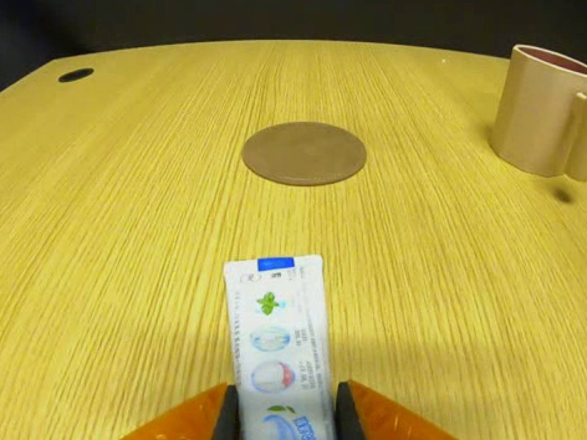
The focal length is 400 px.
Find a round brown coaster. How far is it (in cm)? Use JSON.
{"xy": [304, 153], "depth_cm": 31.3}
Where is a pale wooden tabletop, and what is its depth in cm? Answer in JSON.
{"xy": [21, 272], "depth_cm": 21.0}
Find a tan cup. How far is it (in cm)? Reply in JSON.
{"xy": [550, 111], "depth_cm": 24.2}
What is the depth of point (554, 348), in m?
0.169
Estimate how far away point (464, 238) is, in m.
0.237
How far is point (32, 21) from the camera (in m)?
0.498
